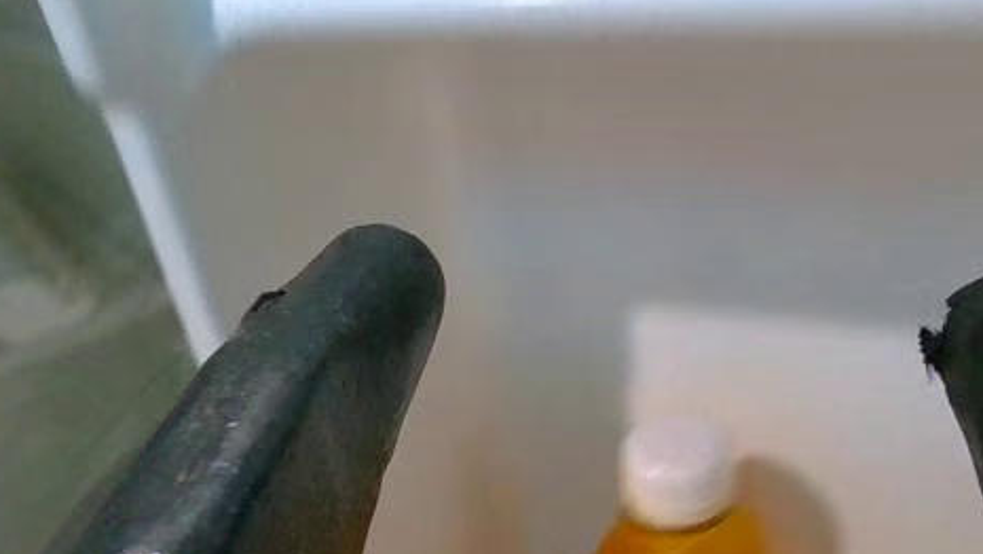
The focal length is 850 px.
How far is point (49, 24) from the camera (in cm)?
15.4
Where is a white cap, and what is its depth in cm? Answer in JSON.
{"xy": [677, 459], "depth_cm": 22.9}
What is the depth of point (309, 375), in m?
0.07
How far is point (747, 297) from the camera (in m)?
0.22
